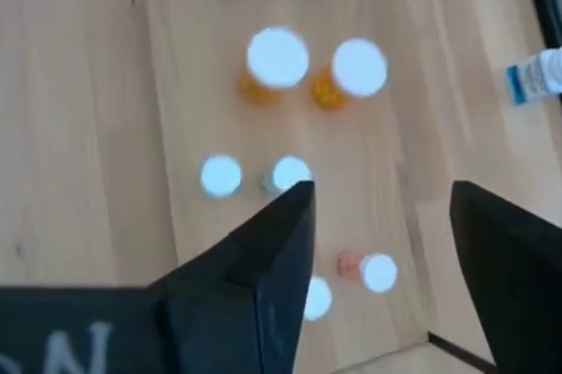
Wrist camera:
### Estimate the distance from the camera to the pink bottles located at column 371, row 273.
It's roughly 306 mm from the lens.

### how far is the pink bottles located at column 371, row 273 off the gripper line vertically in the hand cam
I'd say 144 mm down.

